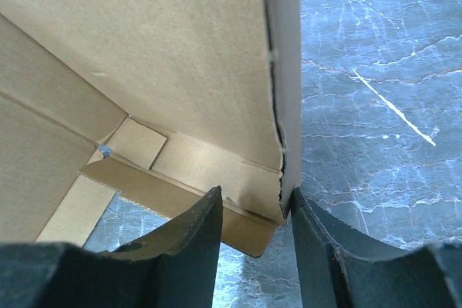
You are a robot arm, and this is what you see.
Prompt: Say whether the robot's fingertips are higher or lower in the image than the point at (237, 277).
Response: In the image, the robot's fingertips appear higher than the point at (237, 277).

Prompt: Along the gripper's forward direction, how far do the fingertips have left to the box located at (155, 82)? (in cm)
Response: Close to 2.3cm.

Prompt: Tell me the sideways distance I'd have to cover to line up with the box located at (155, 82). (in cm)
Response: Approximately 4.3cm to the left.

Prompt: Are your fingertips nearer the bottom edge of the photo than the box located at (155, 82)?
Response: Yes.

